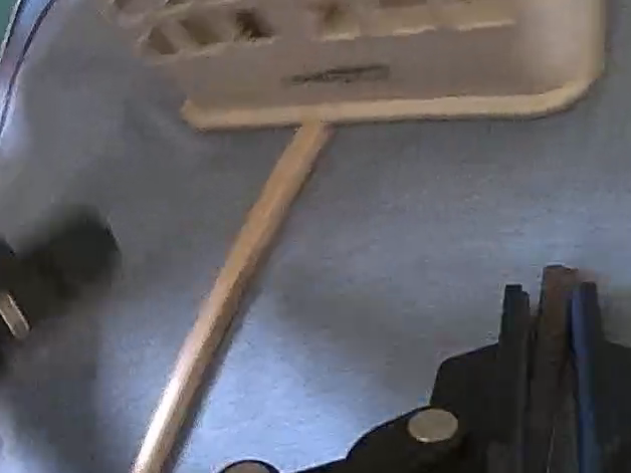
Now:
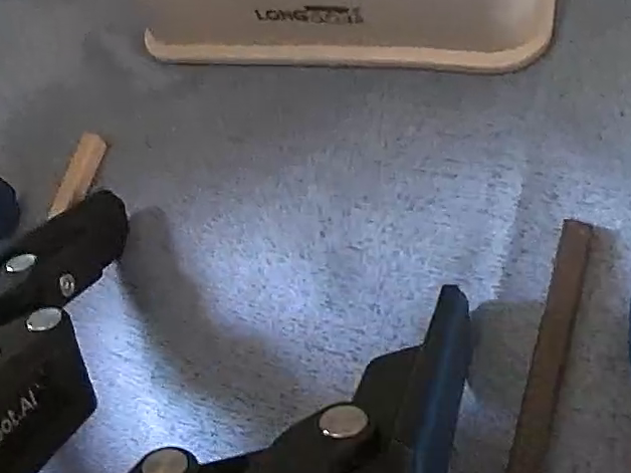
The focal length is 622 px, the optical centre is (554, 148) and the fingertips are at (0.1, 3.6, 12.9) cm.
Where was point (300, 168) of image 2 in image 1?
[348, 238]
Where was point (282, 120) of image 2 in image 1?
[325, 184]
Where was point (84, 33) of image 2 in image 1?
[123, 107]
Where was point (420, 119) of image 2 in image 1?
[465, 174]
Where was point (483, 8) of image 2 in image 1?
[515, 54]
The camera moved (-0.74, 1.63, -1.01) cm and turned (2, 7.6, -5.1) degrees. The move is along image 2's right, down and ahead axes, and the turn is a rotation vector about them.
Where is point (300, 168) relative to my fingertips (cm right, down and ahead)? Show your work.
Same point in image 1: (348, 238)
Lens distortion: large, but it has little effect on this depth
Without the rotation = (348, 238) rotated by (-2, -7.6, 5.1) degrees = (241, 242)
Disparity in y = 242 - 168 = 74 px
Pixels from centre = 242 - 148 = 94 px
Depth = (focal length * move down - pixels from centre * move ahead) / disparity = (622 * 1.63 - 94 * (-1.01)) / 74 = (1013.86 - (-94.94)) / 74 = 1108.8 / 74 = 15.0 cm
Right of the camera ~ -6.5 cm
Down from the camera ~ 0.5 cm
Offset = (right, down, depth) - fingertips = (-6.5, 0.5, 15.0) - (0.1, 3.6, 12.9) = (-6.6, -3.1, 2.1) cm
Between the fingers? no
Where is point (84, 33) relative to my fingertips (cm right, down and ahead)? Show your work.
Same point in image 1: (123, 107)
Lens distortion: too large to triangulate
Depth ~ 17.0 cm
Right of the camera ~ -16.6 cm
Down from the camera ~ -4.1 cm
Offset = (right, down, depth) - fingertips = (-16.6, -4.1, 17.0) - (0.1, 3.6, 12.9) = (-16.7, -7.7, 4.1) cm
Between the fingers? no
